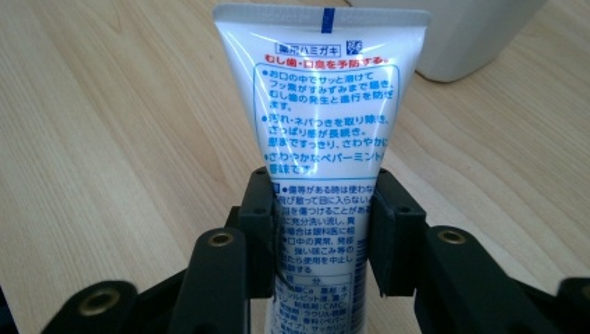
Guess how far the white toothpaste tube @ (323, 105) is from the lens. [cm] Leave out the unit.

8

Depth estimate for point (569, 16), please. [cm] Leave out the unit.

22

What's the 3D distance point (141, 249) to the white toothpaste tube @ (323, 105) in cm? Leave out the unit.

14

Judging from the image, how far is point (267, 284) from point (569, 16) in cm? Leave out the unit.

29

closest to cam between point (267, 284) and point (131, 292)?

point (131, 292)

